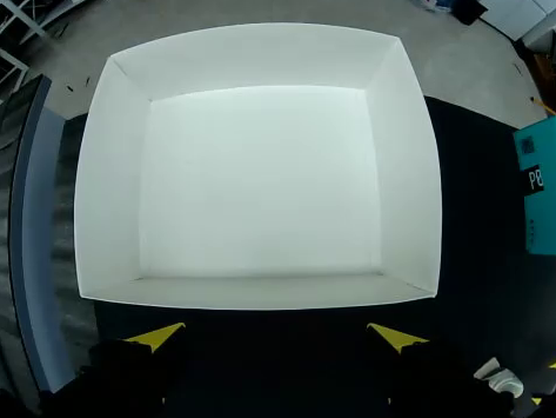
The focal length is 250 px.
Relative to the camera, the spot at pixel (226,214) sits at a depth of 34.5 centimeters.
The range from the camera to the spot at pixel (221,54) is 28.5 centimeters.
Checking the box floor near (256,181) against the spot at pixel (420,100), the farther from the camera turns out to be the box floor near (256,181).
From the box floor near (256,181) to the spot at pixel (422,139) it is 22.5 centimeters.
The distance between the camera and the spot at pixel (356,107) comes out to 36.4 centimeters.
